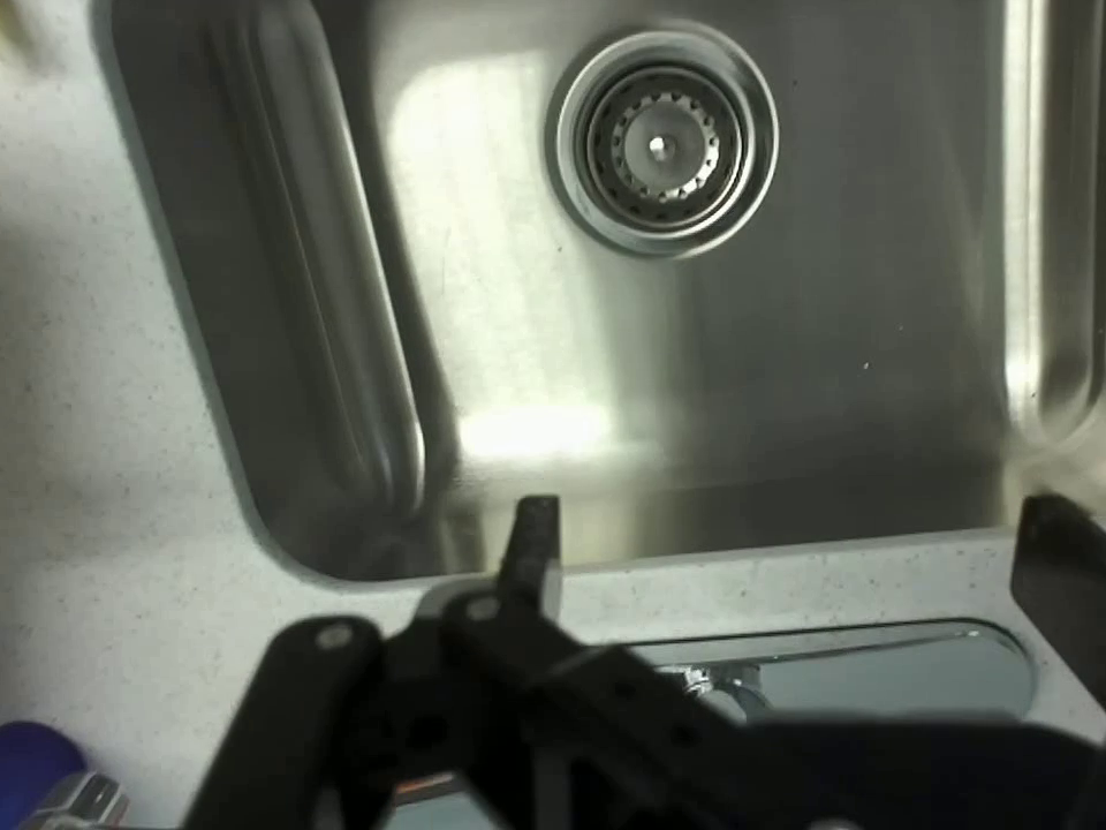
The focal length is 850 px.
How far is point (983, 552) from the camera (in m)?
0.334
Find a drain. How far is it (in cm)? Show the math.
Pixel: (666, 111)
Endpoints: (552, 142), (775, 142)
Size in the image = 775 - 552 = 223 px
Real size: about 11.8 cm
Distance = focal length * real size / size in the image = 850 * 11.8 / 223 = 45.0 cm
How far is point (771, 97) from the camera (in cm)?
43.5
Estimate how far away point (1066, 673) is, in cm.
34.9
